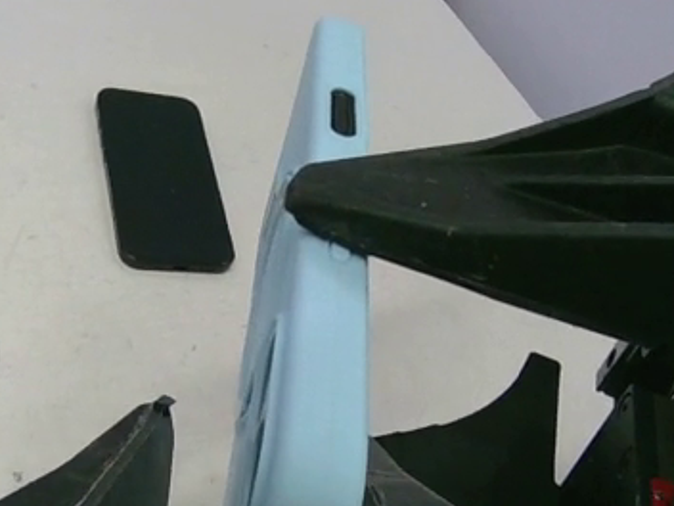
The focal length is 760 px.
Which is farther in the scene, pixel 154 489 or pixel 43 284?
pixel 43 284

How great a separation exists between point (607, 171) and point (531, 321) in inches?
16.63

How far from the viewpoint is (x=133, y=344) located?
0.391m

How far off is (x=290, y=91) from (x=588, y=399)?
0.321m

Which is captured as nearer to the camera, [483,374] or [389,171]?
[389,171]

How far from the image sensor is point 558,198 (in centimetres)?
13.4

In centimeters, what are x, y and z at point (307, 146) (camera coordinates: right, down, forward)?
(-0.6, -2.0, 14.8)

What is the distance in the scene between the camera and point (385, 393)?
1.469 feet

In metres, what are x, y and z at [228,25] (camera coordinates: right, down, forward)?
(-0.089, -0.184, 0.632)

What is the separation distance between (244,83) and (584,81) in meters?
0.367

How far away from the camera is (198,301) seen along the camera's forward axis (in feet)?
1.409

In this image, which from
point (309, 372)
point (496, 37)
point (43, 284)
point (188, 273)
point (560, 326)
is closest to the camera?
point (309, 372)

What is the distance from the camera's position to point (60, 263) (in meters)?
0.404

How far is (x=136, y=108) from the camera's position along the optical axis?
505 millimetres

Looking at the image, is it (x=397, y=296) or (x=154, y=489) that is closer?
(x=154, y=489)

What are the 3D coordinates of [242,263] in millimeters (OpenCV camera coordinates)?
(-59, 7, 465)

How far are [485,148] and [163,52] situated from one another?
1.553 feet

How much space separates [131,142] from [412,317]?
0.702 ft

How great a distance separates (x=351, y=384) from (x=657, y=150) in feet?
0.291

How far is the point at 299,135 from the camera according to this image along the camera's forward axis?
16.1cm

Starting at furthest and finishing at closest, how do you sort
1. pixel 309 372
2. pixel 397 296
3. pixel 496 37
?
pixel 496 37 > pixel 397 296 > pixel 309 372

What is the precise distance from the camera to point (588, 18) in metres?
0.773

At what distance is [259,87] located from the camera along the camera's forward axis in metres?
0.595
